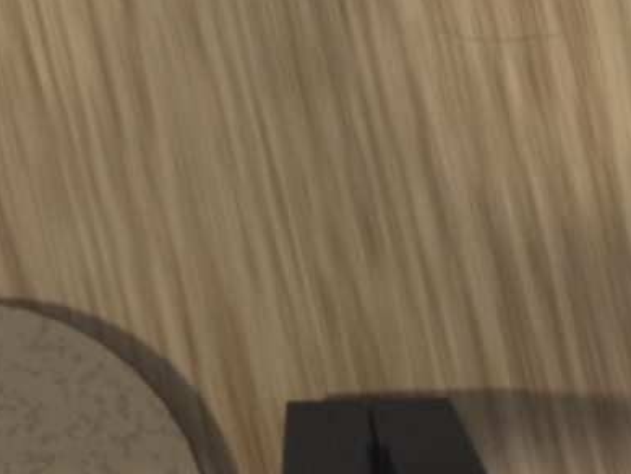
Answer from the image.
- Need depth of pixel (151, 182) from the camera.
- about 134 mm
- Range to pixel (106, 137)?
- about 133 mm
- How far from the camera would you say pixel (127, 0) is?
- about 134 mm
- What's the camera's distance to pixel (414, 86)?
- about 137 mm
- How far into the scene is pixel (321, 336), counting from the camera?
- about 136 mm
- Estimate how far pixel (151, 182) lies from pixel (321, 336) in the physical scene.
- about 44 mm
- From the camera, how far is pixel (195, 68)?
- about 134 mm
